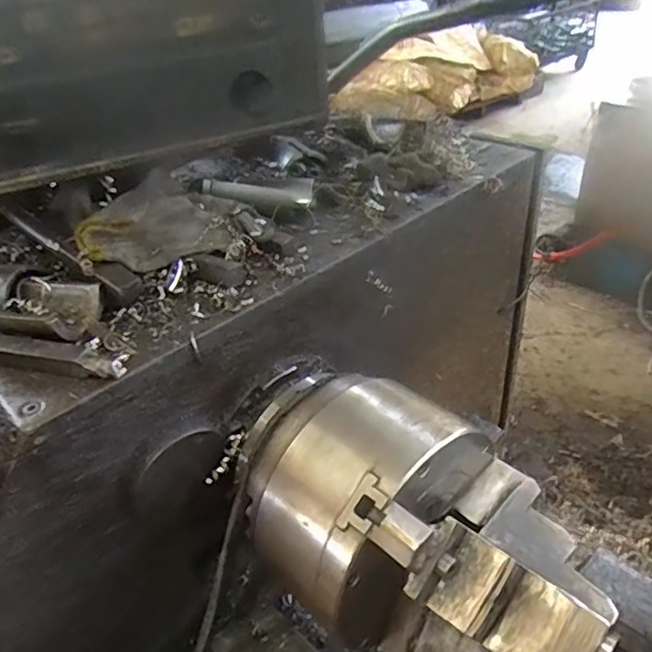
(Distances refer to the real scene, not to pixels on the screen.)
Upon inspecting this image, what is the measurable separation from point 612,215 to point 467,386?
1.694 metres

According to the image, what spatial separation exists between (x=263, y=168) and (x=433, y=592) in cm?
50.4

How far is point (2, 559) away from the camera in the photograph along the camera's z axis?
0.431 meters

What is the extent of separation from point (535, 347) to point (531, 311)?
23.8 centimetres

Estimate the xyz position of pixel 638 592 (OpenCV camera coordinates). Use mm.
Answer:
(299, 255, 556)

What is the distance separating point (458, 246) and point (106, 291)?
1.316 ft

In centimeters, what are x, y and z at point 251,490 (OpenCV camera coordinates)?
(-6.3, 13.8, 48.8)

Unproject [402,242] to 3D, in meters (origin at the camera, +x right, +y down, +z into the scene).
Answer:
(0.081, -0.089, 0.620)

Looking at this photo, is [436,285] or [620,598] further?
[436,285]

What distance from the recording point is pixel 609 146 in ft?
7.129

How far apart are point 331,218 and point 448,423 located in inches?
10.47

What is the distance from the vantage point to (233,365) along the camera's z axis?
20.57 inches

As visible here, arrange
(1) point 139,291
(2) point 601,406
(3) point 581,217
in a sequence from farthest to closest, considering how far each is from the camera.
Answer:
(3) point 581,217, (2) point 601,406, (1) point 139,291

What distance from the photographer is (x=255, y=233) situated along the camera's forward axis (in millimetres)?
566

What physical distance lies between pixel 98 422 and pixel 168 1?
1.174ft

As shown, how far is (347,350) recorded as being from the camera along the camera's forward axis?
2.038ft

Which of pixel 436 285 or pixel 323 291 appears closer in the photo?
pixel 323 291

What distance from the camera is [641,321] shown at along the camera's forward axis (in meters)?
2.203

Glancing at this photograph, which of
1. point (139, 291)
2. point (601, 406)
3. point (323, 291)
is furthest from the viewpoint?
point (601, 406)

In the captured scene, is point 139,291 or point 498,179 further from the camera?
point 498,179

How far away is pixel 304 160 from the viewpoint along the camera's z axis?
702 mm

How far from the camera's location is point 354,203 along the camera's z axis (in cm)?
64.1

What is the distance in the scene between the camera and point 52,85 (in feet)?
1.669
